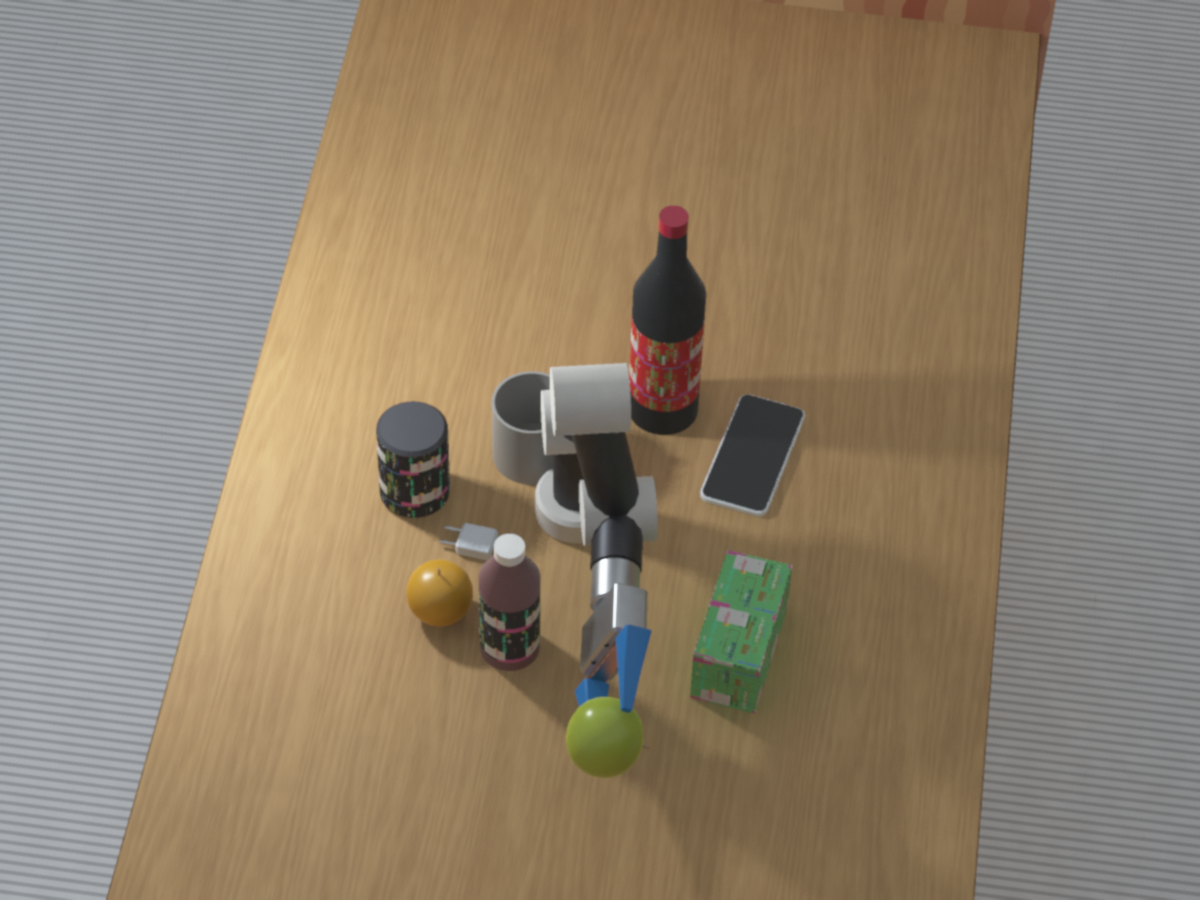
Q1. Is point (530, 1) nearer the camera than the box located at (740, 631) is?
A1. no

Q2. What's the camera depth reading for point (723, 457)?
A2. 3.26 m, roughly.

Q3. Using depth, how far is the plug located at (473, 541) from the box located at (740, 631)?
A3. Around 0.32 m, point to point.

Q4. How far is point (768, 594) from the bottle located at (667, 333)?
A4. Around 0.30 m.

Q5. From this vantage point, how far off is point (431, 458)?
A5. I'd say 3.14 m.

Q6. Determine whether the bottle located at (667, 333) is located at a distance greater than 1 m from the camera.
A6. yes

